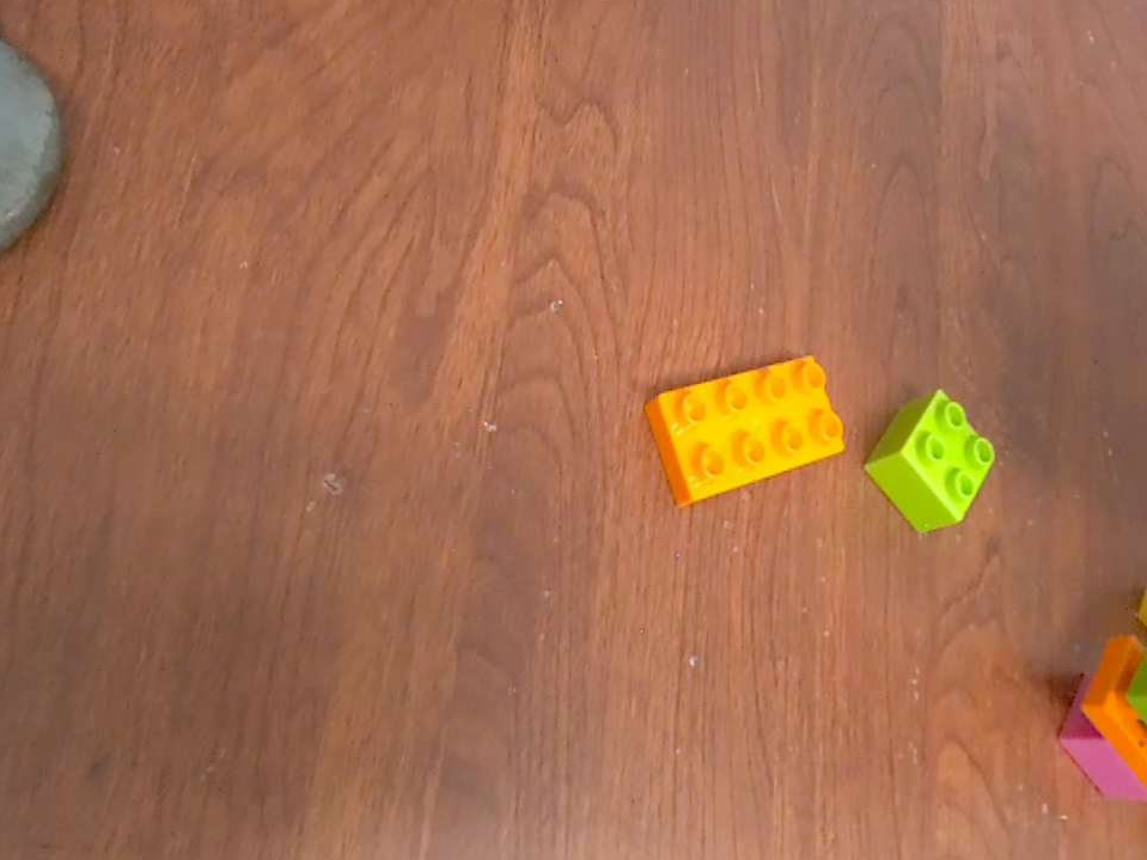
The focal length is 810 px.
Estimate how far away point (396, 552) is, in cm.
21.1
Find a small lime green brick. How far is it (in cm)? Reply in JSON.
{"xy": [929, 461], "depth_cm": 27.1}
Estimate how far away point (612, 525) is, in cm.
23.8
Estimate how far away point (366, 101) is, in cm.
23.0
